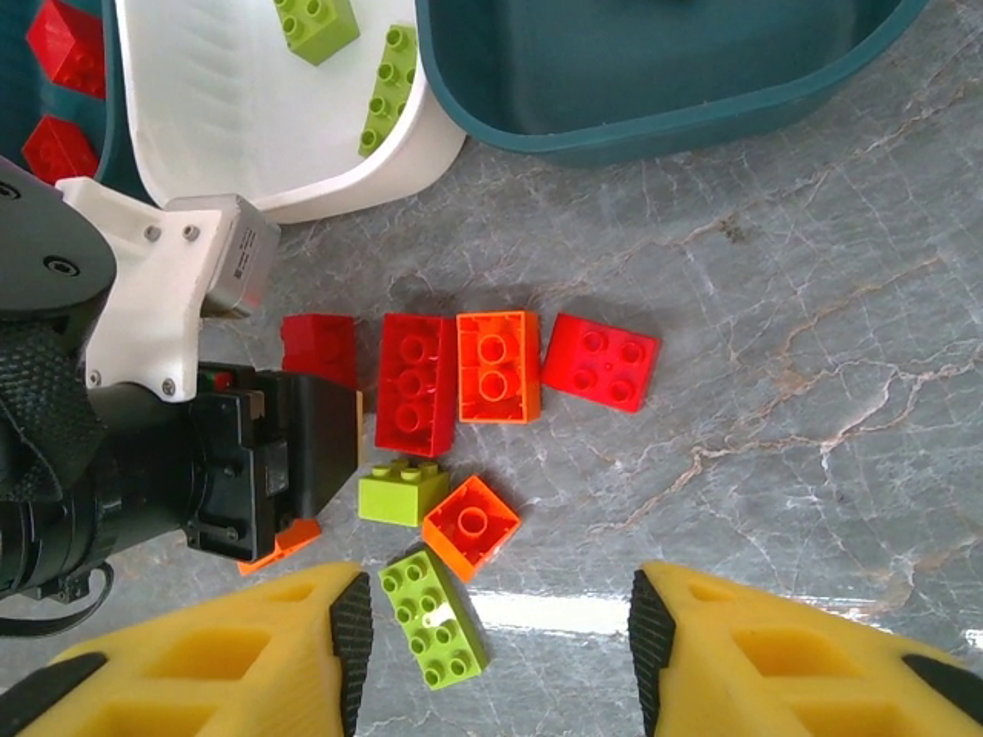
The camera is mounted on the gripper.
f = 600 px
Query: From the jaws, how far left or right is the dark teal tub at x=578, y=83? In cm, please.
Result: Right 3.5 centimeters.
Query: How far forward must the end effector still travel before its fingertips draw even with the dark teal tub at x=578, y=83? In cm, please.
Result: Approx. 22.0 centimeters.
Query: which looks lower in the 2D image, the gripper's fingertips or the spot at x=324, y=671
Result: The spot at x=324, y=671.
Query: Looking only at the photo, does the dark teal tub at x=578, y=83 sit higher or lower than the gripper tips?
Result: Higher.
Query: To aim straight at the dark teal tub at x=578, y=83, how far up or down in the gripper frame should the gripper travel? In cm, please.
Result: Up 6.8 centimeters.
